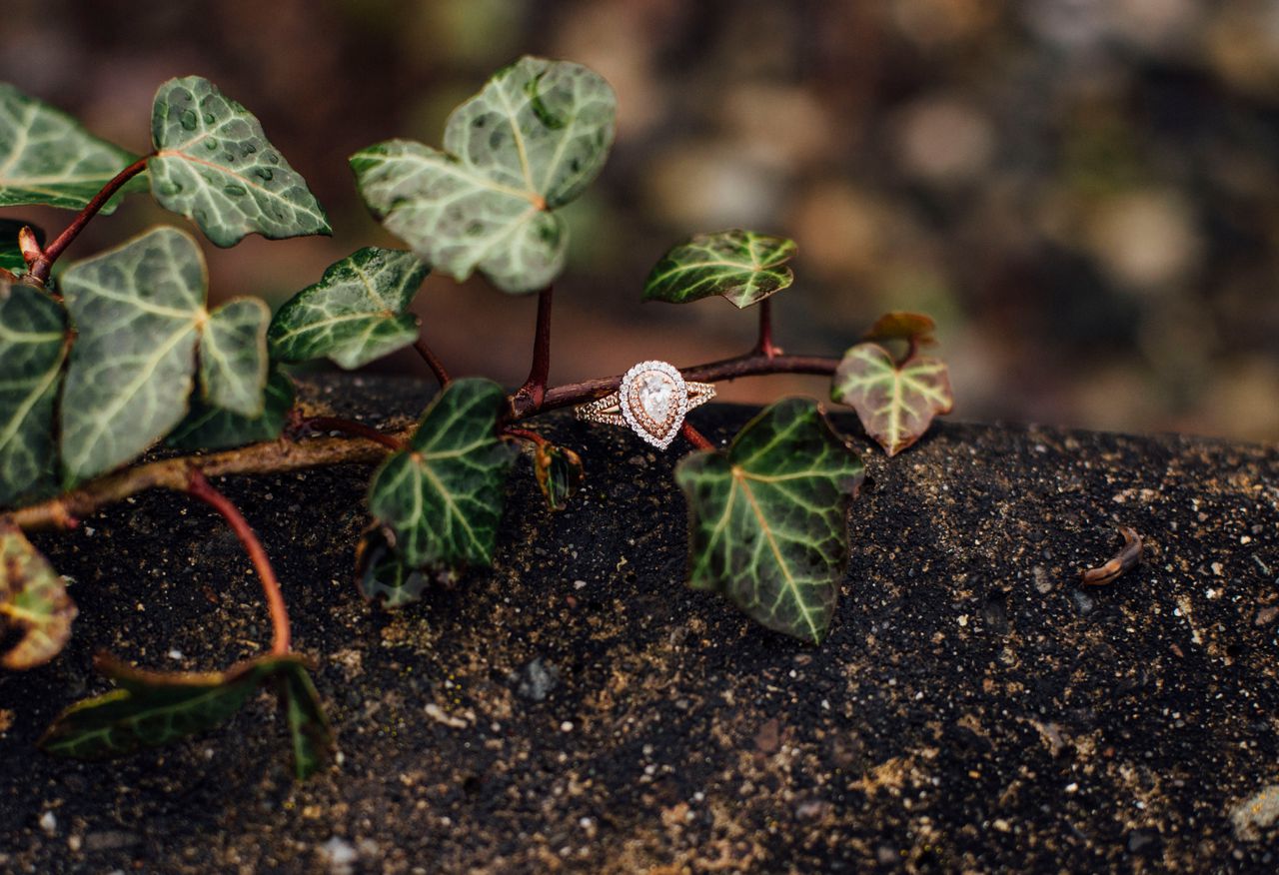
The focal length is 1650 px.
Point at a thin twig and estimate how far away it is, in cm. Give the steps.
Position in the image: (210, 467)
Edge pixels: (14, 513), (410, 433)
Apparent span = √((410 - 14)² + (513 - 433)²) = 404 px
Physical span ≈ 5.2 cm
Distance = focal length × physical span / apparent span = 1650 × 5.2 / 404 = 21.2 cm
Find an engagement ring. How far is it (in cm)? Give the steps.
Position in the image: (648, 402)
Edge pixels: (577, 415), (713, 391)
Apparent span = √((713 - 577)² + (415 - 391)²) = 138 px
Physical span ≈ 1.9 cm
Distance = focal length × physical span / apparent span = 1650 × 1.9 / 138 = 22.7 cm
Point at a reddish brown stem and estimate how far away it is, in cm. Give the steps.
Position in the image: (688, 373)
Edge pixels: (512, 404), (836, 360)
Apparent span = √((836 - 512)² + (404 - 360)²) = 327 px
Physical span ≈ 4.9 cm
Distance = focal length × physical span / apparent span = 1650 × 4.9 / 327 = 24.7 cm
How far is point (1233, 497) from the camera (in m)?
0.246
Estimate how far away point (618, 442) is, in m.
0.245
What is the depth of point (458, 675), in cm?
21.7
